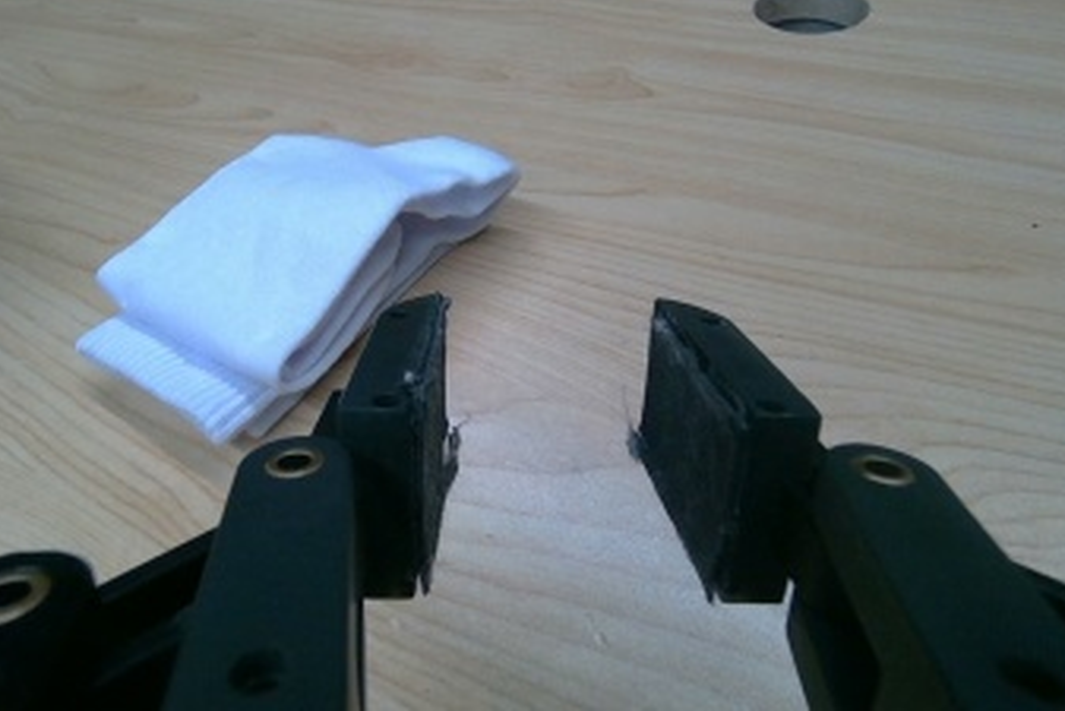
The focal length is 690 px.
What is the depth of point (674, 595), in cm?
15.4
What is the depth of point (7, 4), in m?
0.474
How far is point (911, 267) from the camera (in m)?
0.207
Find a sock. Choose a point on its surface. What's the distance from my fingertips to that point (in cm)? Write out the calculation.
Where the fingertips would meet: at (546, 371), depth ≈ 11.2 cm
Sock: at (282, 263), depth ≈ 19.6 cm
Forward = object depth − fingertip depth = 19.6 − 11.2 = 8.4 cm
Right of the fingertips ≈ -6.8 cm
Down from the fingertips ≈ -2.6 cm
Straight-line distance = √(forward² + right² + down²) = √(8.4² + (-6.8)² + (-2.6)²) = 11.1 cm
